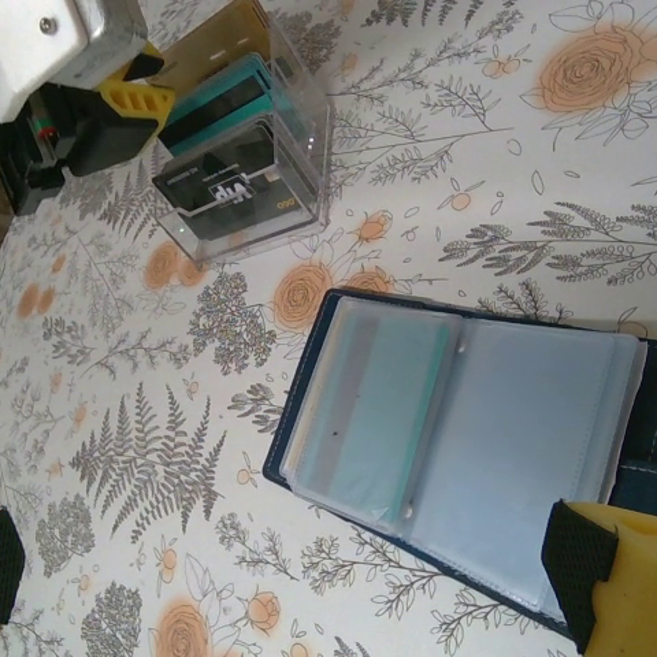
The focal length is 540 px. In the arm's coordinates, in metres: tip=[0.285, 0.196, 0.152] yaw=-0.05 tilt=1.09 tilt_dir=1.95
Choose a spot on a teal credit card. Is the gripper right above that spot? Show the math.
Teal credit card: pixel (375, 397)
Where the gripper would land: (514, 568)
Error right in the picture: about -0.045 m
Error up in the picture: about 0.073 m
Picture right, in the arm's axes = (cos(yaw), sin(yaw)) = (cos(-0.05), sin(-0.05)) = (0.999, -0.050)
Picture up, in the arm's axes = (-sin(yaw), cos(yaw)) = (0.050, 0.999)
Move = error right * picture right + error up * picture up = -0.045 * (0.999, -0.050) + 0.073 * (0.050, 0.999) = (-0.041, 0.075) m
New position = tip + move = (0.285, 0.196) + (-0.041, 0.075) = (0.244, 0.271) m
Distance to move = sqrt((-0.041)^2 + 0.075^2) = 0.085 m
Lined up (within 0.02 m)? 0.085 >= 0.02, so no
